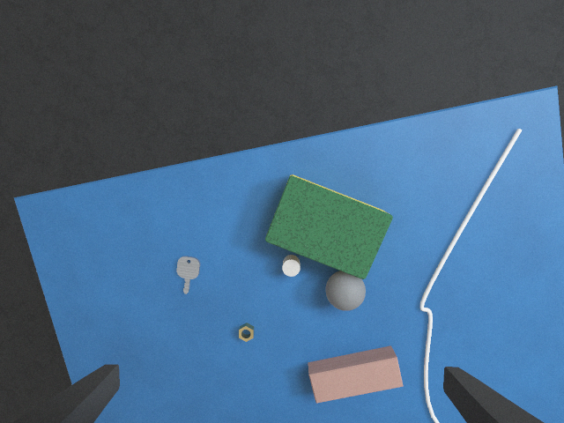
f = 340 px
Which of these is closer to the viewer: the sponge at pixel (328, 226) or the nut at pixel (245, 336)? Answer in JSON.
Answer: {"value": "sponge"}
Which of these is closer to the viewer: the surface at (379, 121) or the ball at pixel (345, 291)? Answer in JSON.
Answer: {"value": "ball at pixel (345, 291)"}
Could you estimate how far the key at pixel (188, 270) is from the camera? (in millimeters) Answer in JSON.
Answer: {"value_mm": 366}
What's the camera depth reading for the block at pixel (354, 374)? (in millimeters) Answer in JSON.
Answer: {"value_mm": 354}
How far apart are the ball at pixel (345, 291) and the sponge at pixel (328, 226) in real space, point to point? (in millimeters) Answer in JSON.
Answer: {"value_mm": 65}
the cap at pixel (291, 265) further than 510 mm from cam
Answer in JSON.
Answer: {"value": false}
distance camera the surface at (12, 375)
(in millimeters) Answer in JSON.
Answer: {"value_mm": 1104}
